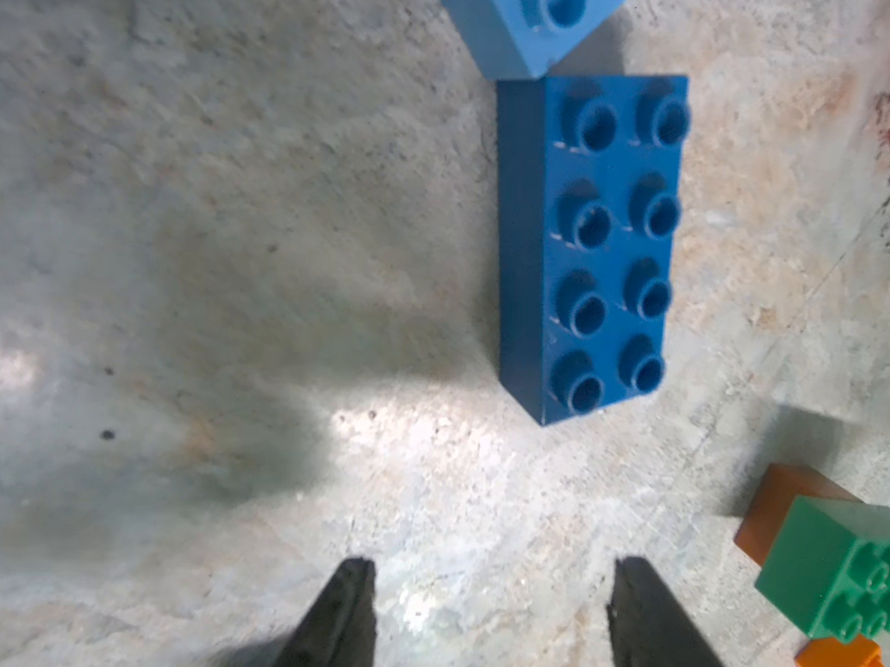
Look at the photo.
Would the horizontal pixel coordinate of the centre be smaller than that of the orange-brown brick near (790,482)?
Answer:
Yes.
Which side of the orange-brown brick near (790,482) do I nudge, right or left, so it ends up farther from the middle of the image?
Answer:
Left.
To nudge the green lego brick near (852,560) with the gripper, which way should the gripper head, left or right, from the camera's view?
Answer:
Right.
